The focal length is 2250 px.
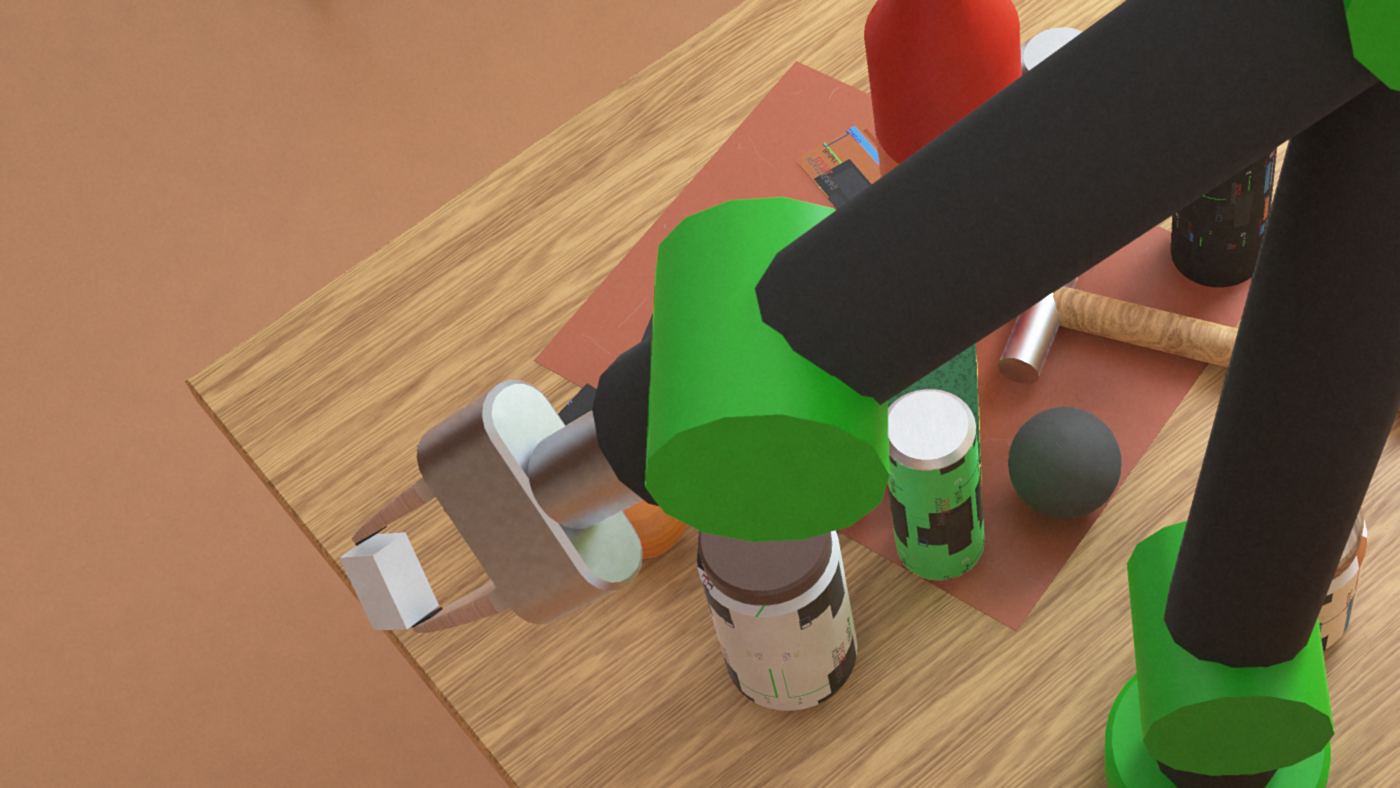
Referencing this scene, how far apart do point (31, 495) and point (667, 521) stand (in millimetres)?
1340

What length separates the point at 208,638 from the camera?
2.344 metres

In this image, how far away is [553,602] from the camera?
3.270 feet

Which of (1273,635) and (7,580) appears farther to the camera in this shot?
(7,580)

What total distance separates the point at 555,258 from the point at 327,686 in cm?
90.6

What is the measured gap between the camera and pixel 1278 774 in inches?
47.69

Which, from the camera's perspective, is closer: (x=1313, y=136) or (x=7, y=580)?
(x=1313, y=136)

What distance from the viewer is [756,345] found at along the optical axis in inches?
32.53

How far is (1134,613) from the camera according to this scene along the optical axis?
1.144 meters

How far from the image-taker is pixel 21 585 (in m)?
2.414

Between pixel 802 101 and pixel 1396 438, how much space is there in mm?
468

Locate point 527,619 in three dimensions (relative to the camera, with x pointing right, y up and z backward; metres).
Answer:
(-0.078, -0.102, -1.016)

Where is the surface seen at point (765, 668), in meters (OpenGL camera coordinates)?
(0.037, -0.154, -1.263)

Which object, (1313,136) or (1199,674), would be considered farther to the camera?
(1199,674)

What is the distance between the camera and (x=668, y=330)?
2.807 feet

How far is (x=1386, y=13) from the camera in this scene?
683 millimetres

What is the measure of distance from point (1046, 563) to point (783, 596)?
21.4 centimetres
